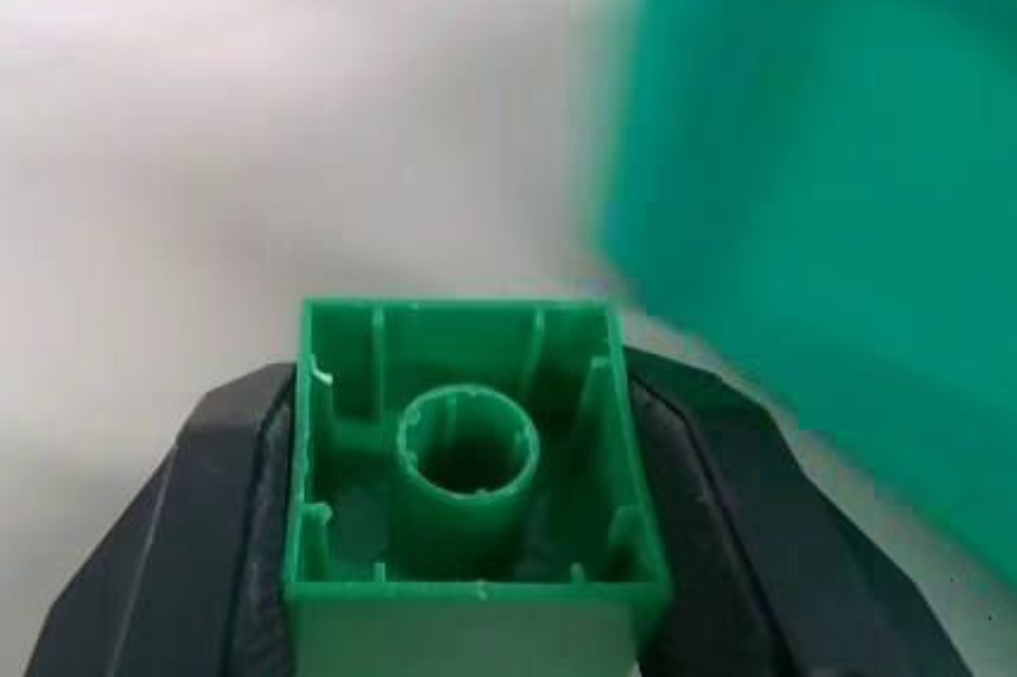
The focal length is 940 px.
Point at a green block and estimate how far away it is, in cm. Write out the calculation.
Position in the image: (504, 590)
Endpoints: (288, 521), (654, 521)
Span in pixels = 654 - 288 = 366 px
True span ≈ 2.8 cm
Distance from the camera = focal length * true span / span in pixels = 940 * 2.8 / 366 = 7.2 cm
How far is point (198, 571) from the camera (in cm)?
6.2
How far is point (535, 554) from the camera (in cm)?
8.4
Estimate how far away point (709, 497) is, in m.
0.066
